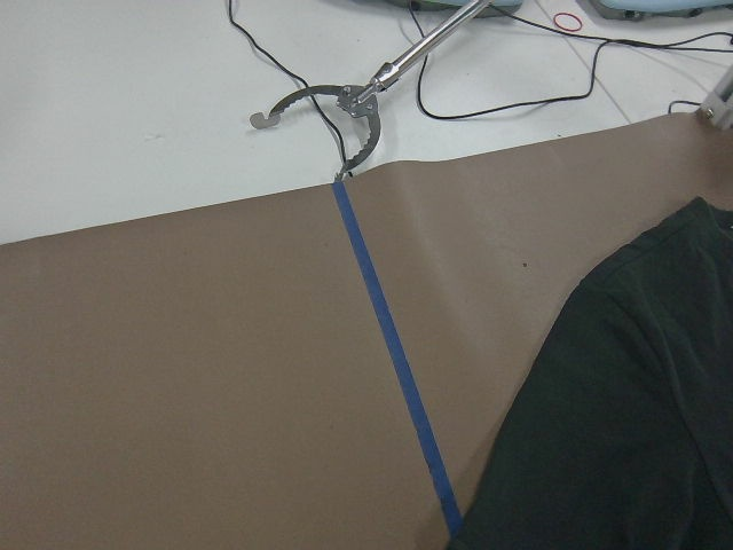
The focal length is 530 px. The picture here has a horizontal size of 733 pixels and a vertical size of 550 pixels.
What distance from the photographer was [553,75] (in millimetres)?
702

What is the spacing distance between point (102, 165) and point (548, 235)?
459 mm

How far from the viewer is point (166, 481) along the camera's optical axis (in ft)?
1.046

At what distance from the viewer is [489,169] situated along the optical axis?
0.464m

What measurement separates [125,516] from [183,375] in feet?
0.291

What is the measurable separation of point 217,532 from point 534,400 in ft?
0.705

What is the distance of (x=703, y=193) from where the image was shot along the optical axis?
467mm

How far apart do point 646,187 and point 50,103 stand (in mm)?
637

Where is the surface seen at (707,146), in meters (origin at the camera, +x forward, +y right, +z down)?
(0.495, 0.318, -0.123)

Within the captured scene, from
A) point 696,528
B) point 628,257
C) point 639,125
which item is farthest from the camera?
point 639,125

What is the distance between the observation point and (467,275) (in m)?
0.407

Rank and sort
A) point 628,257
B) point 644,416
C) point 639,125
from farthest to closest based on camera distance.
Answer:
point 639,125, point 628,257, point 644,416

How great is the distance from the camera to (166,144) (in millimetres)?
590

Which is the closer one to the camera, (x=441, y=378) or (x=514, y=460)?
(x=514, y=460)

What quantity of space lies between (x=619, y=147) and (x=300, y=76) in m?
0.384

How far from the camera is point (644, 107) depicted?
0.679 m

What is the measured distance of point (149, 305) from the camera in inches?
14.87

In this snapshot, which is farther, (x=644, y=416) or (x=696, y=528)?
(x=644, y=416)

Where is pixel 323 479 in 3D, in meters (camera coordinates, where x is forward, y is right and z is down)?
(0.325, -0.027, 0.123)

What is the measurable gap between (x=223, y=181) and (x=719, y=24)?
2.491 feet

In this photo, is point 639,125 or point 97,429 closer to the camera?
point 97,429

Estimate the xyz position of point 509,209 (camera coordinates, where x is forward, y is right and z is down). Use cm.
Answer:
(44.3, 11.8, -5.7)

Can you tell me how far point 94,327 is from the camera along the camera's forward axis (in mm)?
367
